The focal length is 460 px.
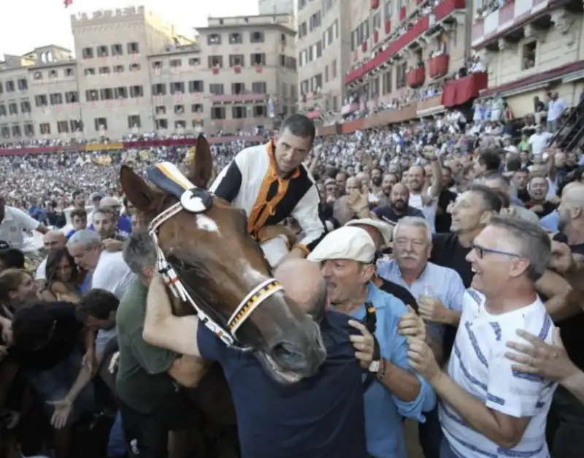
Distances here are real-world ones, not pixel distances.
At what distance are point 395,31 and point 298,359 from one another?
125 feet

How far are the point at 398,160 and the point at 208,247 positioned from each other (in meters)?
17.7

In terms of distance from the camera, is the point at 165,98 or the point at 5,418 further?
the point at 165,98

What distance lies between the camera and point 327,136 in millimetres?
44375

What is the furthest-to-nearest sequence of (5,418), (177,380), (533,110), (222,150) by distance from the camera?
(222,150) > (533,110) > (5,418) > (177,380)

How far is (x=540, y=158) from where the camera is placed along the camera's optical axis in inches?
394

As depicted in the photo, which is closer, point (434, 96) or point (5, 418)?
point (5, 418)

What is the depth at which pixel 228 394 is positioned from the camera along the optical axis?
3.01 meters

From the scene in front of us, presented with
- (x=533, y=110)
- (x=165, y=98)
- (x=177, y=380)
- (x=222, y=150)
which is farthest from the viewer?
(x=165, y=98)

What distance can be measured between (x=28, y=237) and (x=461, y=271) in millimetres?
9728

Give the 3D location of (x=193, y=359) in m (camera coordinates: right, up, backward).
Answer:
(-0.58, -0.76, -2.69)

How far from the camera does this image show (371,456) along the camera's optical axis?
111 inches

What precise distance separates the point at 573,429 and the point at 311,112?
5272 cm

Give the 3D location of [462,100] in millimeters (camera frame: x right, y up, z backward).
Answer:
(8326, 6276, -22391)

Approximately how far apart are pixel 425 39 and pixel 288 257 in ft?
102

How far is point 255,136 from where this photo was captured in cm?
5894

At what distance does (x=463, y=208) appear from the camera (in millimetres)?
4375

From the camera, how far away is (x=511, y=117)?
1822 cm

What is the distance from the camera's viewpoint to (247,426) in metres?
2.15

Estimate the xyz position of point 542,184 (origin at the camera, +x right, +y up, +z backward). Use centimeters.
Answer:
(368, 65, -674)

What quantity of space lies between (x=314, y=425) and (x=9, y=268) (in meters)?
4.41

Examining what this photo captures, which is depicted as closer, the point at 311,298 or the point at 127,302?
the point at 311,298

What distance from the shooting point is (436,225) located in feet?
22.8
